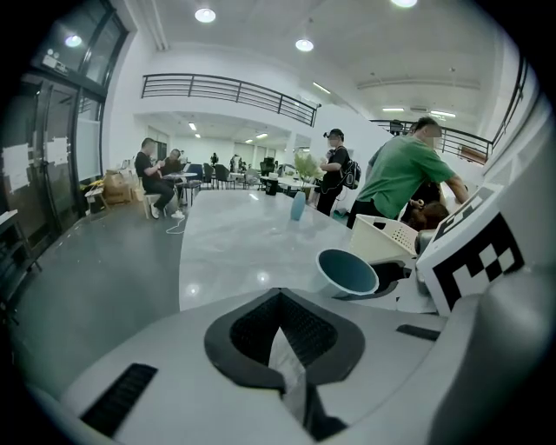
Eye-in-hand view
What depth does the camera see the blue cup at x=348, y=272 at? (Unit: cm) 16.6 centimetres or so.
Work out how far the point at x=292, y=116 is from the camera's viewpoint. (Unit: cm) 376.5 centimetres.
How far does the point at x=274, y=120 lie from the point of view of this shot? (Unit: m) I'd say 3.636 metres.
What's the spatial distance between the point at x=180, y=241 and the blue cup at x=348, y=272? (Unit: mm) ~1830 millimetres
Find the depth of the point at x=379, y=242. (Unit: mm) It's about 216 millimetres away.
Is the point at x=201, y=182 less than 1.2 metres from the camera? no
